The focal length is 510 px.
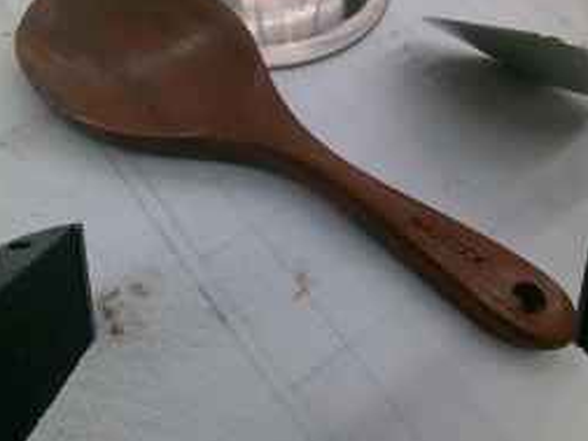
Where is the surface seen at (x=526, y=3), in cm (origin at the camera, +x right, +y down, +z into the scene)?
(11.6, -10.9, 25.4)

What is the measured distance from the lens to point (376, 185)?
0.159 m

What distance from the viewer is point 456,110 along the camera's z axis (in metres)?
0.207

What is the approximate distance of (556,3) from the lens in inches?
10.13

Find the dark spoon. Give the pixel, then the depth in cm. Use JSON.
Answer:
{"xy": [255, 136], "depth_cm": 16.5}

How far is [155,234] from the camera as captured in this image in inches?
6.26

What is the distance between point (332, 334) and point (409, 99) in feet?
0.349

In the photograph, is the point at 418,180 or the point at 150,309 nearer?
the point at 150,309

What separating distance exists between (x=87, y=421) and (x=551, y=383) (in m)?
0.133

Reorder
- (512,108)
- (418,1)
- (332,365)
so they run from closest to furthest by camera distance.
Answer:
1. (332,365)
2. (512,108)
3. (418,1)

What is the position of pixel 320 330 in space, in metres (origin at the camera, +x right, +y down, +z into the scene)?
(0.008, 0.033, 0.151)

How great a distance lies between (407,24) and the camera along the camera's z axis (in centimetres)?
23.1

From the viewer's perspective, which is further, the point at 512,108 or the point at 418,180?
the point at 512,108

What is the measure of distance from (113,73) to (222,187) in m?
0.055

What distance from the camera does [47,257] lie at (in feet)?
0.266

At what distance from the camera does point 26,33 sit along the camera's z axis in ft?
0.568

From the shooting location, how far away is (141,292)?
0.487 feet
